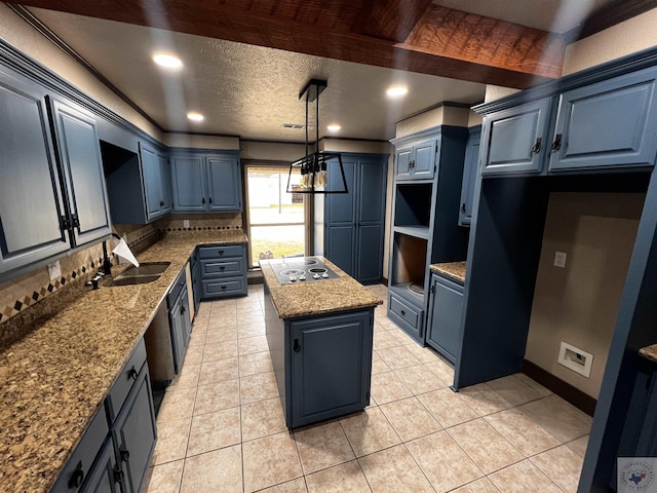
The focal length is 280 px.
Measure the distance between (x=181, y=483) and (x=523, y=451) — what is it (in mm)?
2100

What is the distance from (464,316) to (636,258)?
46.6 inches

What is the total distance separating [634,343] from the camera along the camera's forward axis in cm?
131

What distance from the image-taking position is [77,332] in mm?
1465

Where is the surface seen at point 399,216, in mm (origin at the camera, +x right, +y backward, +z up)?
(877, -3459, 372)

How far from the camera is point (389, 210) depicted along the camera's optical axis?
185 inches

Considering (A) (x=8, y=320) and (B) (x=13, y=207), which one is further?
(A) (x=8, y=320)

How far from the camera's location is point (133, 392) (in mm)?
1416

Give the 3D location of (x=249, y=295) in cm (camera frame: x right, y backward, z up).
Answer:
(-123, -443, -77)

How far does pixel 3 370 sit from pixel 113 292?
36.5 inches

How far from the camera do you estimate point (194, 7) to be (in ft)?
3.19

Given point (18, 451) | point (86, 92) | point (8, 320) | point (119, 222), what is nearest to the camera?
point (18, 451)

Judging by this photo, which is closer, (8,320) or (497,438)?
(8,320)

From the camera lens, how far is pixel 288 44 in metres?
1.21

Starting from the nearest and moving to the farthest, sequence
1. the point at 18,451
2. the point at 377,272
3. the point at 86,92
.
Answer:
the point at 18,451 < the point at 86,92 < the point at 377,272

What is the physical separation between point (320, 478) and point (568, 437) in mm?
1707

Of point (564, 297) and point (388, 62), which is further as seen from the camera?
point (564, 297)

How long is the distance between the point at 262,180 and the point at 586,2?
164 inches

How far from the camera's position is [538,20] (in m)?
1.39

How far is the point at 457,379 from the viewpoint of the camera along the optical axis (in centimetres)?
235

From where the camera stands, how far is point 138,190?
106 inches

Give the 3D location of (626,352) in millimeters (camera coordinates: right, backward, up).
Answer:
(1385, -1308, -494)

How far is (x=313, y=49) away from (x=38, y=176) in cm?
139
